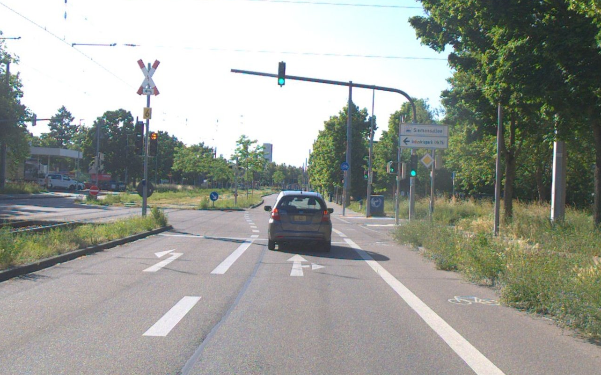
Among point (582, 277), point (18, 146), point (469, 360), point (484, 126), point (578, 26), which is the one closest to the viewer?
point (469, 360)

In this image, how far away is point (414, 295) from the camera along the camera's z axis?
11.6 m

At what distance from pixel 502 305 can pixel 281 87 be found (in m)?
18.4

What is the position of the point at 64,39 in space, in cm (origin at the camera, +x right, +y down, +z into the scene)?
(-754, -454, 2441)

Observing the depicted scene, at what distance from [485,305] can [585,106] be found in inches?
421

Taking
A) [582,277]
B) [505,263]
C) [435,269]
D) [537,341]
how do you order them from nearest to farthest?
[537,341]
[582,277]
[505,263]
[435,269]

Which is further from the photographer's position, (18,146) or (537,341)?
(18,146)

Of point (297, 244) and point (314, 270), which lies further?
point (297, 244)

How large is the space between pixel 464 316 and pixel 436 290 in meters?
2.58

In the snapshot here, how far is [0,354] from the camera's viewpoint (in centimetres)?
698

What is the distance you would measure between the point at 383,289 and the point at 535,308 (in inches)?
115

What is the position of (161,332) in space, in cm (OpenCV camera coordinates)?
(-150, 149, 821)

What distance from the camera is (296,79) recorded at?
28372mm

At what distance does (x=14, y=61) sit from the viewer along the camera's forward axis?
73830 millimetres

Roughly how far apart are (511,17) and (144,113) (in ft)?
43.1

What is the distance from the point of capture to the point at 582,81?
1825cm

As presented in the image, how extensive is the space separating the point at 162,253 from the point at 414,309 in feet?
28.9

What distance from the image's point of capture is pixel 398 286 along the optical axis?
41.6 ft

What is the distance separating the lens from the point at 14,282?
1187 centimetres

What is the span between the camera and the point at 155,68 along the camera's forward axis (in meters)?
27.2

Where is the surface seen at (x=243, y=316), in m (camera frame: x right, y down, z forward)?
(-0.71, 1.52, 9.37)

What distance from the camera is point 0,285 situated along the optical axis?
37.5 ft

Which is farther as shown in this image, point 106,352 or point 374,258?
point 374,258
